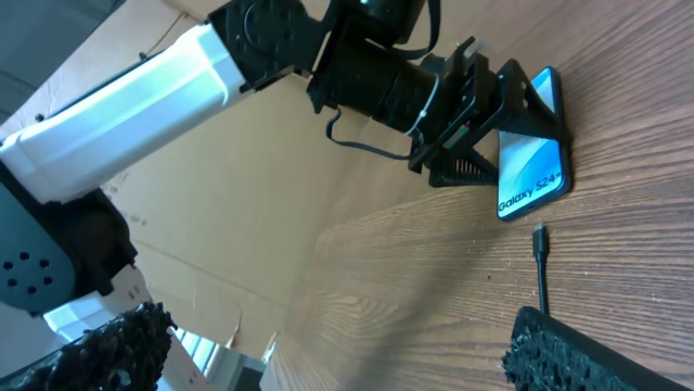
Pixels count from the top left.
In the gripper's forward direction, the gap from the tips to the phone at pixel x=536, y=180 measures 20cm.
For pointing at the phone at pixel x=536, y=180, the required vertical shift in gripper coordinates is down.
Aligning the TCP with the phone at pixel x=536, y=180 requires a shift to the right.
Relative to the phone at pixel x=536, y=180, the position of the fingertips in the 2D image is lower.
